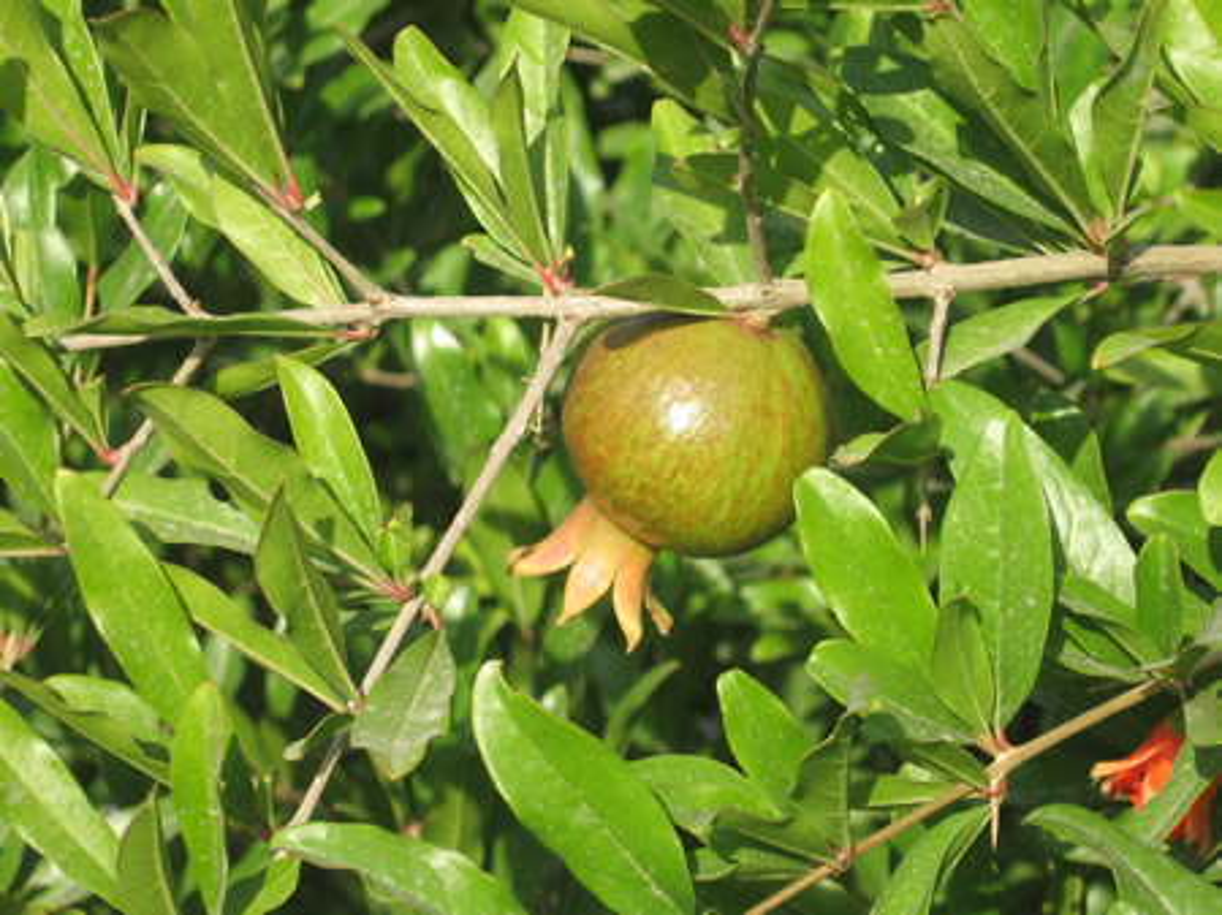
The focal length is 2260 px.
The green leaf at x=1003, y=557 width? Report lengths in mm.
22 mm
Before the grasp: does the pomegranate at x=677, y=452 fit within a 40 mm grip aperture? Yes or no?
no
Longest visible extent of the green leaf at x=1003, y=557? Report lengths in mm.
60 mm
